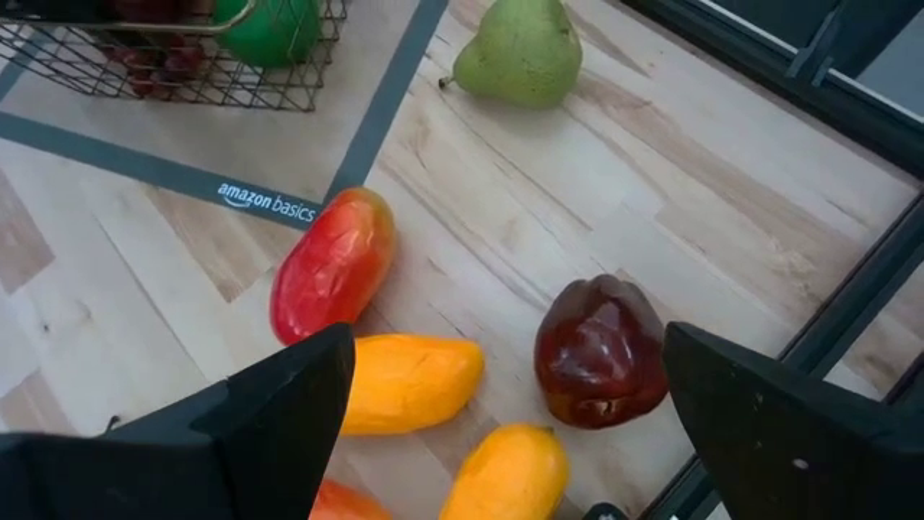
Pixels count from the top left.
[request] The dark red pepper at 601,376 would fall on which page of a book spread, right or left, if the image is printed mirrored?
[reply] left
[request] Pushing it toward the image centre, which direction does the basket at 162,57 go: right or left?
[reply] right
